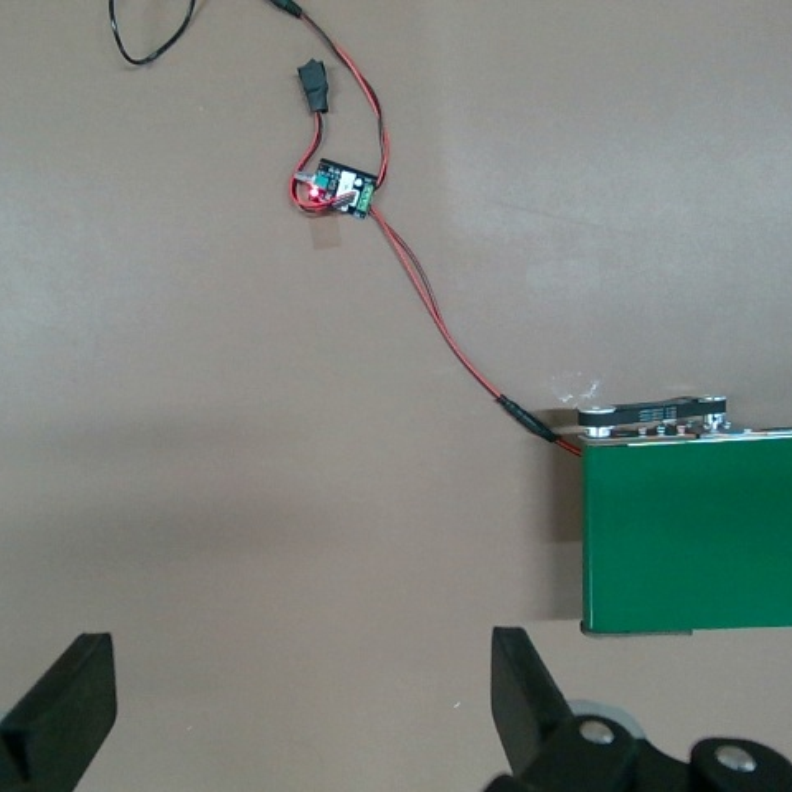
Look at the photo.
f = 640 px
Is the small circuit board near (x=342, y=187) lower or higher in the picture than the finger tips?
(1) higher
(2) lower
1
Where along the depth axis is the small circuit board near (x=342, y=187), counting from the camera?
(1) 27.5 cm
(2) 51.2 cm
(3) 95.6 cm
2
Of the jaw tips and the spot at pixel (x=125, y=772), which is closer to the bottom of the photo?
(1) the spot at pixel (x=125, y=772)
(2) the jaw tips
1
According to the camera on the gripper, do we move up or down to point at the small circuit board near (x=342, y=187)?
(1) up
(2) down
1
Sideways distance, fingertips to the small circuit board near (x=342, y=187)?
0.6 cm right
